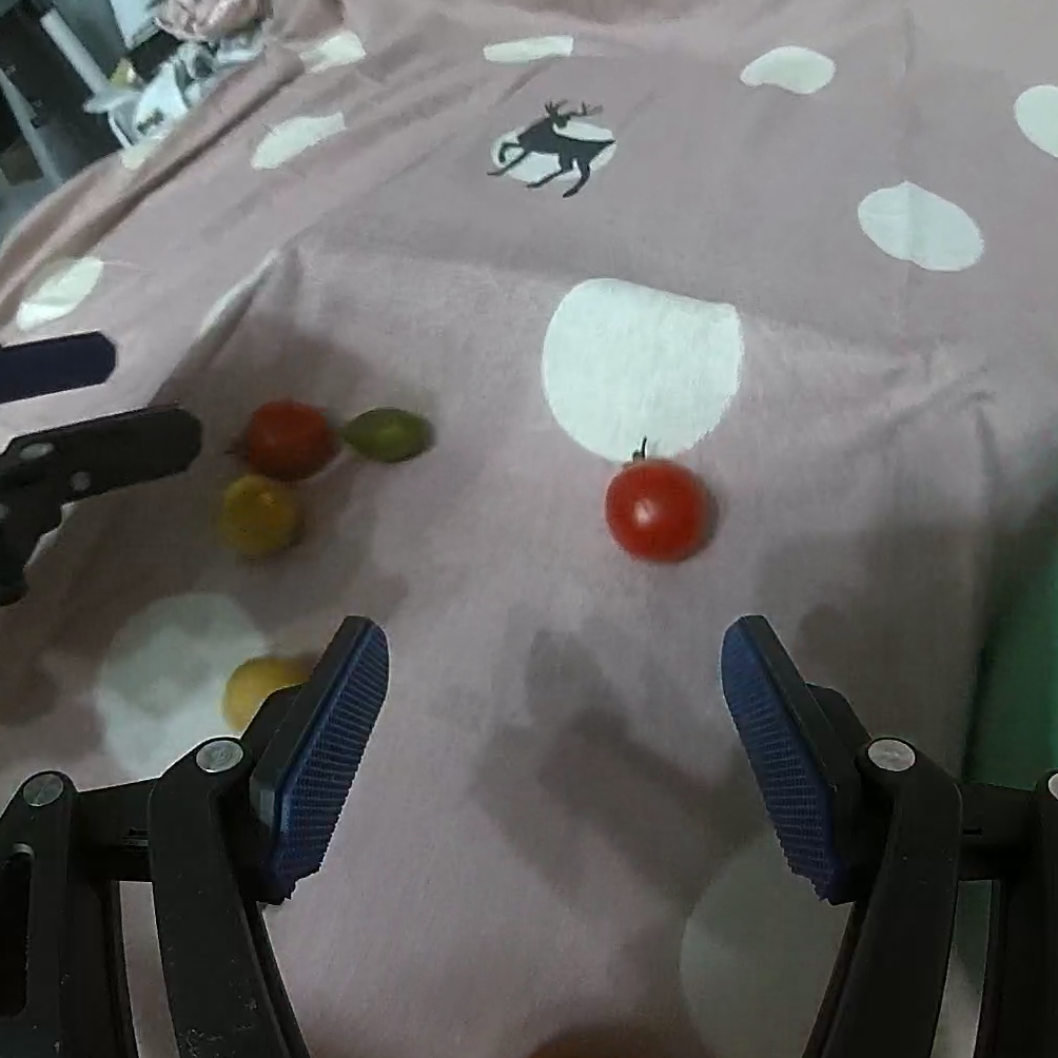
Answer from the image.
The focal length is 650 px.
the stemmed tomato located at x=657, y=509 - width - 33mm
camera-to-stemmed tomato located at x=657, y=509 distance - 180mm
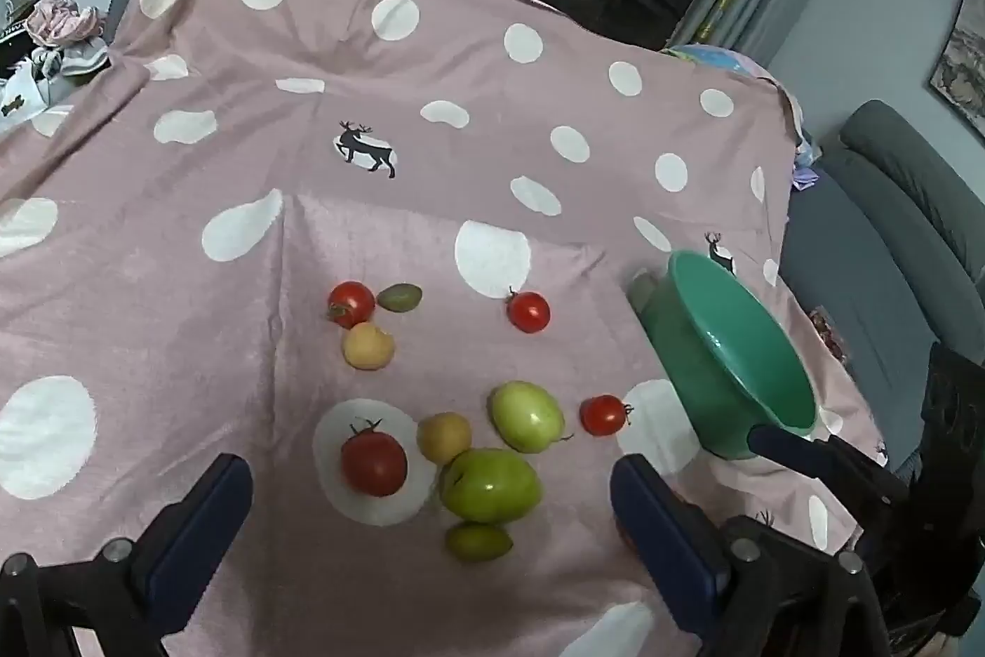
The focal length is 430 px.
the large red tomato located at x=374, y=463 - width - 31mm
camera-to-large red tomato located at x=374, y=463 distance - 188mm
